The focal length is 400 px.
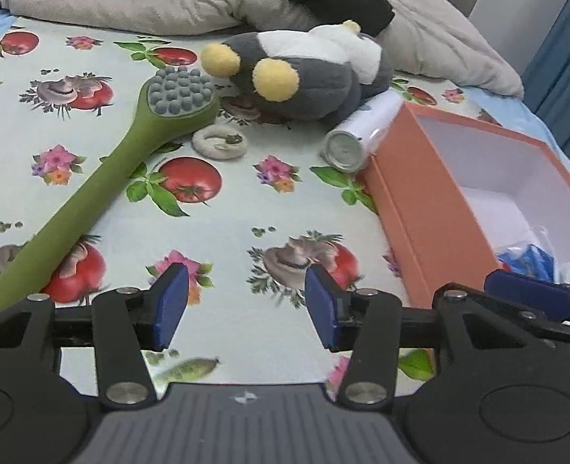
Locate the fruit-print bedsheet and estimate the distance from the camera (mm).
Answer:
(227,218), 412 mm

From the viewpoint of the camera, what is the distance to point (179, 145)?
456mm

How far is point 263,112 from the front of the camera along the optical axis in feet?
1.817

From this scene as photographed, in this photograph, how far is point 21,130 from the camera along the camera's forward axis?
1.242ft

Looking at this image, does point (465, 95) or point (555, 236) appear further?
point (465, 95)

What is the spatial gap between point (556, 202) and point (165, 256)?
57.1 cm

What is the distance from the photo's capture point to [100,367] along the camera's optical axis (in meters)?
0.067

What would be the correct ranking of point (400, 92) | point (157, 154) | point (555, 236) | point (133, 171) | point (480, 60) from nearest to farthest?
1. point (133, 171)
2. point (157, 154)
3. point (555, 236)
4. point (400, 92)
5. point (480, 60)

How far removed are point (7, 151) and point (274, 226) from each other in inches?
12.00

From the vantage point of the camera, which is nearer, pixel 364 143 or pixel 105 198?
pixel 105 198

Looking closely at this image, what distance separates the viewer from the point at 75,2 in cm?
52.6

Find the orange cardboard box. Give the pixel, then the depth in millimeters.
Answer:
[426,207], 406 millimeters

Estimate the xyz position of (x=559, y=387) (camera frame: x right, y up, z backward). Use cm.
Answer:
(5.1, -3.0, -5.8)

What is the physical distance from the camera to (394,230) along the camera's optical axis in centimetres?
46.0

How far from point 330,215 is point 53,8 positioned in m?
0.558

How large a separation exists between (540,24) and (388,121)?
2247 mm

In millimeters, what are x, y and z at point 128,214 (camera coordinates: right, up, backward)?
(-152, 15, -374)

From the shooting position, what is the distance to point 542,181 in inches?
22.07

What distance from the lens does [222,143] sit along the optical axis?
1.521 ft
